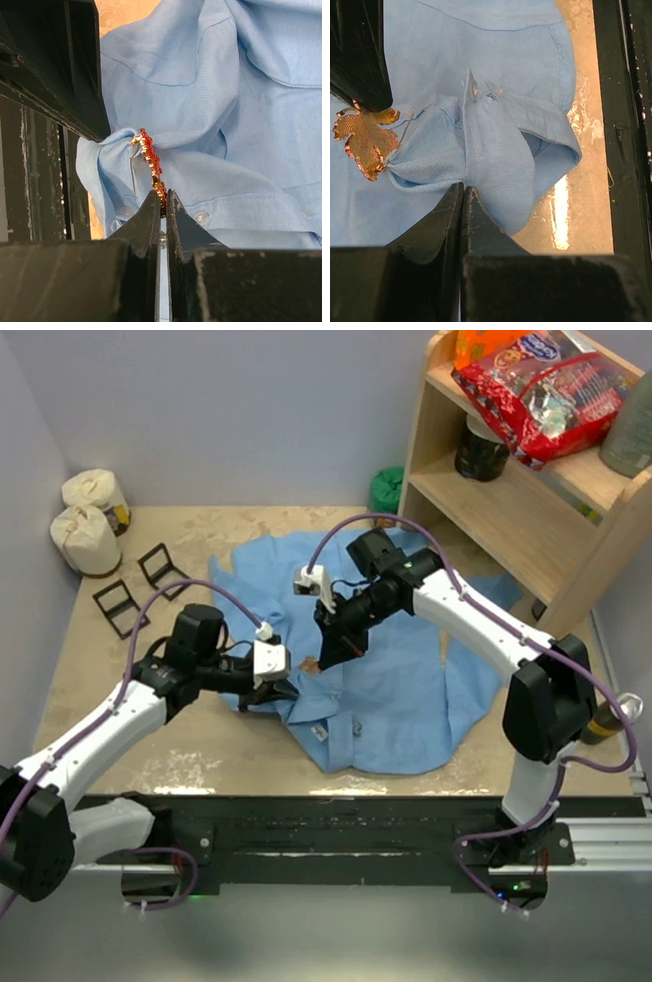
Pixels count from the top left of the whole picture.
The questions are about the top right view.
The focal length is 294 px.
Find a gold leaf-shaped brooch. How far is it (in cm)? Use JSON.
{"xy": [367, 141], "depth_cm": 13.9}
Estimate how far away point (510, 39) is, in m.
0.34
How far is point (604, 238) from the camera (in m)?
0.28
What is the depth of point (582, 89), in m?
0.32
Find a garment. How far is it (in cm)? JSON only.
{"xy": [431, 156], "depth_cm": 15.3}
